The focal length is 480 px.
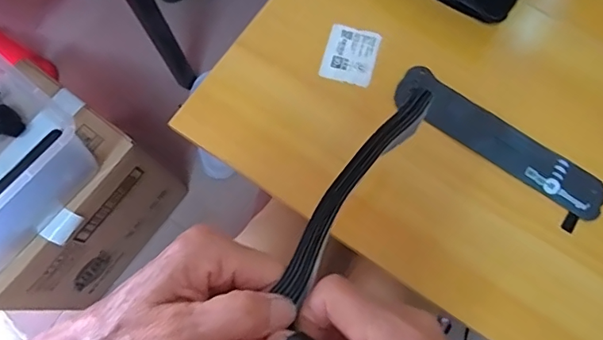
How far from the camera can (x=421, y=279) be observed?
0.39 metres

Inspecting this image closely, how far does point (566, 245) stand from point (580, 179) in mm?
61

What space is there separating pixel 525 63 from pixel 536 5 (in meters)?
0.06

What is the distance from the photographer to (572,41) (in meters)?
0.47

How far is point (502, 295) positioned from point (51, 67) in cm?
106.5

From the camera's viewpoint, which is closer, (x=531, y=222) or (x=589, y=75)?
(x=531, y=222)

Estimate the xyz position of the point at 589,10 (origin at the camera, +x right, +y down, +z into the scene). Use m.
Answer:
(0.294, -0.162, 0.476)

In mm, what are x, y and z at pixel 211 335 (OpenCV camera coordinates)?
(-37, 68, 200)

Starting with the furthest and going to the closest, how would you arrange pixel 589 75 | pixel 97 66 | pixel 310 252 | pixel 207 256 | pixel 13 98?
pixel 97 66 → pixel 13 98 → pixel 589 75 → pixel 310 252 → pixel 207 256

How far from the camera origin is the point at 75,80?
1.11 m

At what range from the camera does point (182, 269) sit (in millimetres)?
210

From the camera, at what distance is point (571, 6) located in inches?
18.82

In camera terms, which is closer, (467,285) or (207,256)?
(207,256)

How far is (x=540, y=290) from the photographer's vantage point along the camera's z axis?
0.40 meters

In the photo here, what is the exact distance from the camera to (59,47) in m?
1.09

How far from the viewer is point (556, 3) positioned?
1.574 feet

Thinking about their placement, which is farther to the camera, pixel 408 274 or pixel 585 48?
pixel 585 48

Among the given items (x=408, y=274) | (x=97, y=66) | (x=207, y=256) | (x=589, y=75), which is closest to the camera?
(x=207, y=256)

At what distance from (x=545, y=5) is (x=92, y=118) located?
1.965 feet

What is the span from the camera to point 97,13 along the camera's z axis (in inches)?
42.26

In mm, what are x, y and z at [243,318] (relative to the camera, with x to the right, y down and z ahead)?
(-24, 62, 202)

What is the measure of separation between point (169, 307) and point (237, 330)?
3.0 cm

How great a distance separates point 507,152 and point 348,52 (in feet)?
0.57
